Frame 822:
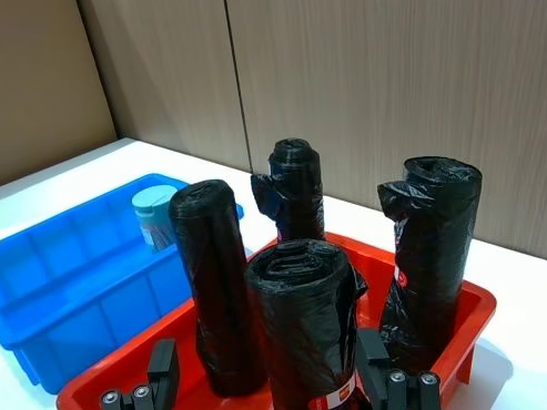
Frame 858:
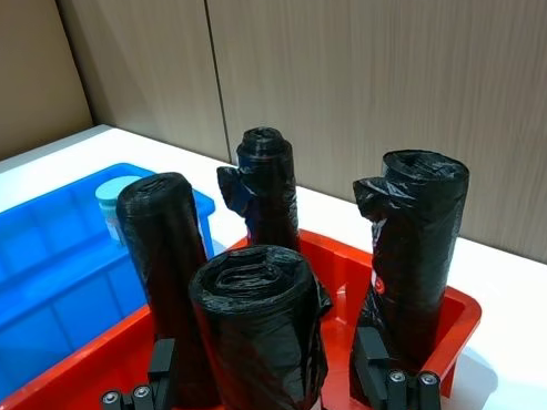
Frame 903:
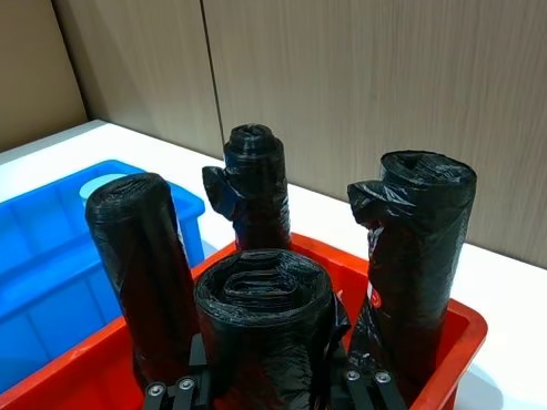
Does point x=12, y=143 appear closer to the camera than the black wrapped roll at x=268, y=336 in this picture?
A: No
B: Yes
A
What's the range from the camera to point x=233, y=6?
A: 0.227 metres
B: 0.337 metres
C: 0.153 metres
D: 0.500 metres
D
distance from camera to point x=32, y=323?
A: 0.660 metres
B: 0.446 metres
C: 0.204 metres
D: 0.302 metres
D
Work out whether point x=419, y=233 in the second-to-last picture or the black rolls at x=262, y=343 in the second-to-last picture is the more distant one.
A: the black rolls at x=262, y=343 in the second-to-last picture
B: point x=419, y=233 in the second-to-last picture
B
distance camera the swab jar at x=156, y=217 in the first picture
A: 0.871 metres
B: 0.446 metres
B
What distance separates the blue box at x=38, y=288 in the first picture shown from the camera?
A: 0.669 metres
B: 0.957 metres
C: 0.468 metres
C
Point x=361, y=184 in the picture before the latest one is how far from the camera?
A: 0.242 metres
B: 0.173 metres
A
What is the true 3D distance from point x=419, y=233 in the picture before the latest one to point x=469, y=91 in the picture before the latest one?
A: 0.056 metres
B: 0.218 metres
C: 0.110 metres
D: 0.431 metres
B
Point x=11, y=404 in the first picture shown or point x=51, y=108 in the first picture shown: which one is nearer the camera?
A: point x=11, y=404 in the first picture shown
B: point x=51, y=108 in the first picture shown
A
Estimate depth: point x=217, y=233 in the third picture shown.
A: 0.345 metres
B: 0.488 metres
B
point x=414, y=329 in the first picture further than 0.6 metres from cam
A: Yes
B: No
B
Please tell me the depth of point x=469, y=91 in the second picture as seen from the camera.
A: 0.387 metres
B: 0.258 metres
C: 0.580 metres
A
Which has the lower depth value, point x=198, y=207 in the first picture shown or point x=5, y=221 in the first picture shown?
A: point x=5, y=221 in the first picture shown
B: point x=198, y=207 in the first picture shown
B
